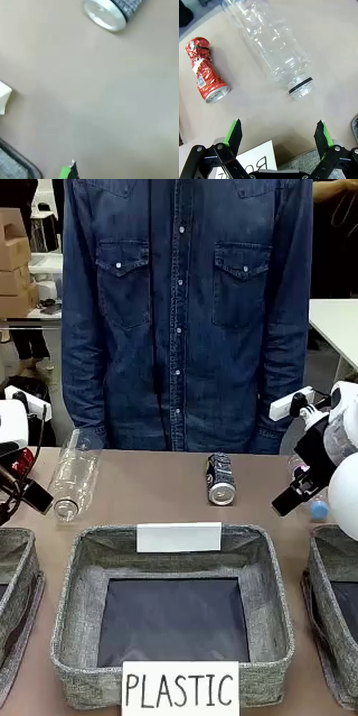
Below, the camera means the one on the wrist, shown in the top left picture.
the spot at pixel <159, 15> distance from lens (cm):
26.5
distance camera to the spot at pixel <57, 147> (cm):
25.0
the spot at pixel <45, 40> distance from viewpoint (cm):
26.9
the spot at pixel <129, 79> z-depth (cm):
25.6
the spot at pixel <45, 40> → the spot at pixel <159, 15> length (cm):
12.5
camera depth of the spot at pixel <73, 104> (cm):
25.6
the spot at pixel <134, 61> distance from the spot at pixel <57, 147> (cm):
11.6
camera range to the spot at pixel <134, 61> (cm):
25.8
